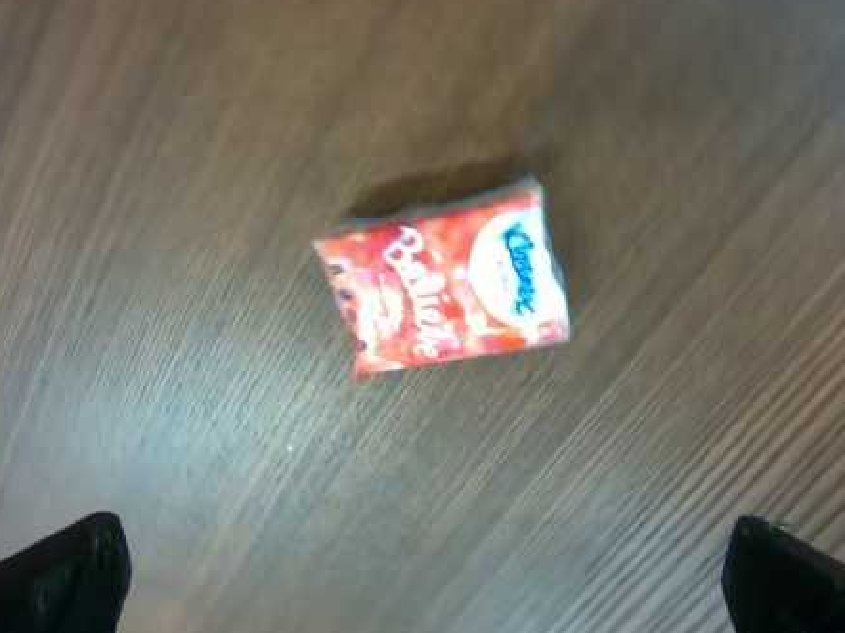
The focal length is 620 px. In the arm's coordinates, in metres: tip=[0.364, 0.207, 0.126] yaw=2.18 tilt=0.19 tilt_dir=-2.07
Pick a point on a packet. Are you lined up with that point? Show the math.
Packet: pixel (446, 278)
Going straight down, the gripper lands at: (456, 342)
Offset right in the image: about -0.003 m
Offset up in the image: about 0.022 m
Image right, in the arm's axes = (cos(yaw), sin(yaw)) = (cos(2.18), sin(2.18)) = (-0.572, 0.820)
Image up, in the arm's axes = (-sin(yaw), cos(yaw)) = (-0.820, -0.572)
Move = offset right * image right + offset up * image up = -0.003 * (-0.572, 0.820) + 0.022 * (-0.820, -0.572) = (-0.016, -0.015) m
New position = tip + move = (0.364, 0.207) + (-0.016, -0.015) = (0.348, 0.192) m
Length of the move = sqrt((-0.016)^2 + (-0.015)^2) = 0.022 m
Lined up (within 0.02 m)? 0.022 >= 0.02, so no
